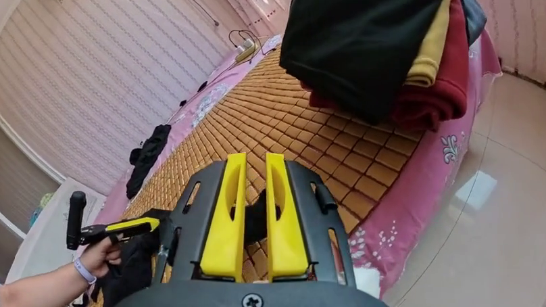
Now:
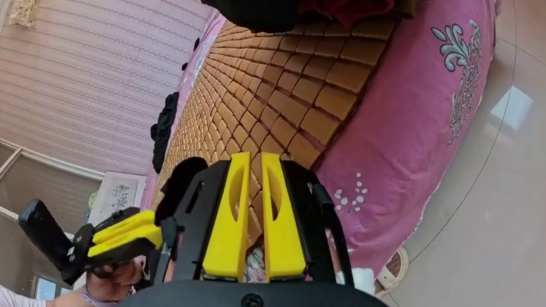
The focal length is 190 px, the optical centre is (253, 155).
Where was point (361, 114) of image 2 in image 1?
[399, 184]
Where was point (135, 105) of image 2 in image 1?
[121, 122]
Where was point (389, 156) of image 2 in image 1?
[411, 211]
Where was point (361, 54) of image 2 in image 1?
[400, 147]
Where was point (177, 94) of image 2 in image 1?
[169, 126]
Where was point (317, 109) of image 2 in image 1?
[369, 177]
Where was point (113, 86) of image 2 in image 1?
[107, 95]
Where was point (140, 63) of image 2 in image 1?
[141, 84]
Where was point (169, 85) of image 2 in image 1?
[161, 116]
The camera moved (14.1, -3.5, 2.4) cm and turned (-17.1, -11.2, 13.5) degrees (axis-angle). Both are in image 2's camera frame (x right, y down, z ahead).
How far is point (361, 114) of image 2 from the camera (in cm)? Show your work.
Match in image 1: (399, 184)
Lens distortion: too large to triangulate
Depth ≈ 14.1 cm
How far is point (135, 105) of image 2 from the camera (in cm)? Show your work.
Match in image 1: (121, 122)
Lens distortion: too large to triangulate
Depth ≈ 194.2 cm
